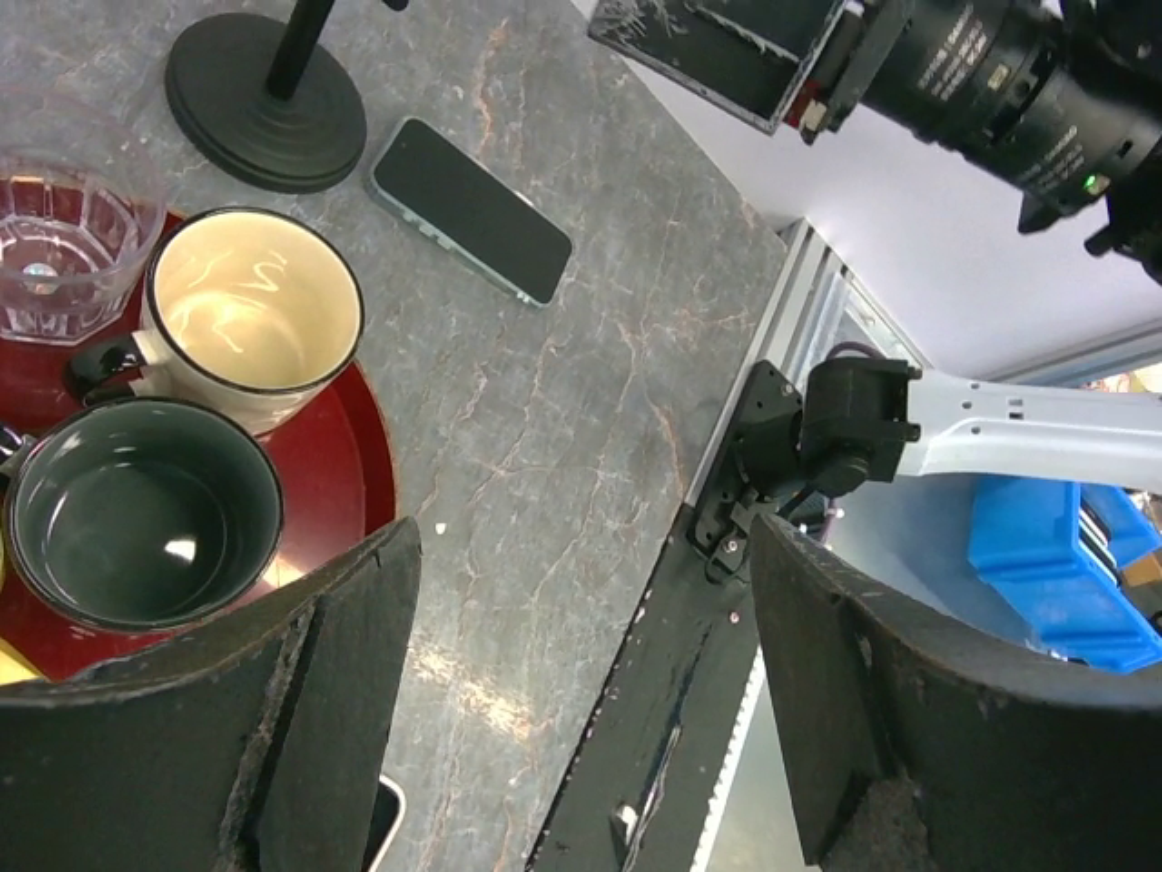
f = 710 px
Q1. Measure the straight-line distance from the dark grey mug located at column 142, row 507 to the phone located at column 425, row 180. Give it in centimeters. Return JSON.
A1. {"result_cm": 27.2}

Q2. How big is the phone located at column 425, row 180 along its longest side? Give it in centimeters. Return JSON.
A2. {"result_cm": 14.6}

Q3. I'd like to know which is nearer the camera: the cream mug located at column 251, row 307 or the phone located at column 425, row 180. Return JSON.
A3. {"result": "cream mug"}

